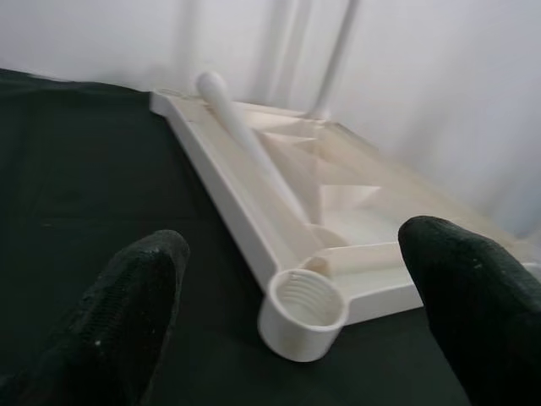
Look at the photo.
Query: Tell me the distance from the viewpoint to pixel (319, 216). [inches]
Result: 13.8in from the camera.
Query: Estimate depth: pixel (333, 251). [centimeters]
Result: I'd estimate 29.0cm.
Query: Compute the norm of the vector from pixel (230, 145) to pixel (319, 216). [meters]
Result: roughly 0.161m
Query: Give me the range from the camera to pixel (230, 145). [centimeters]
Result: Looks like 43.9cm.
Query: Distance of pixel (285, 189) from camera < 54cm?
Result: yes
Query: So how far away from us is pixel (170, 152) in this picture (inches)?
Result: 17.4in.
